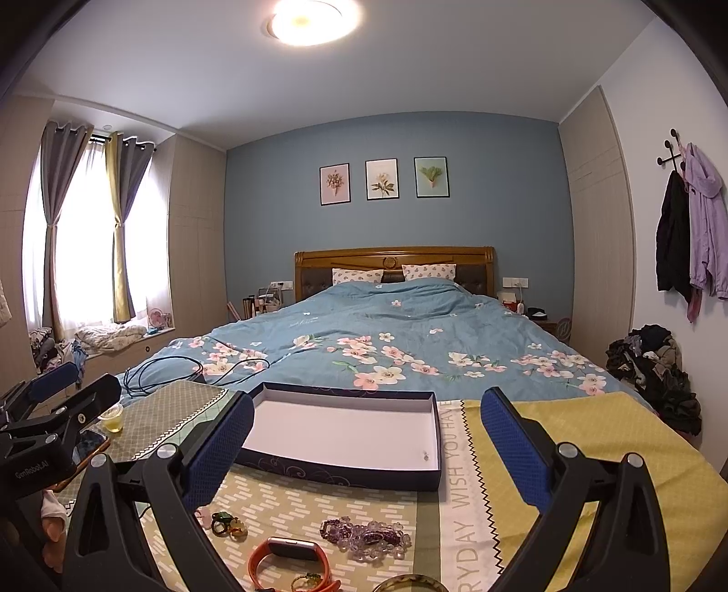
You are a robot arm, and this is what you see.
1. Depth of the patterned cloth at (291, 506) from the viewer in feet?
0.8
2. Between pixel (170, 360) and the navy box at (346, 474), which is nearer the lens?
navy box at (346, 474)
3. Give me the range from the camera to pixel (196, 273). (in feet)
8.0
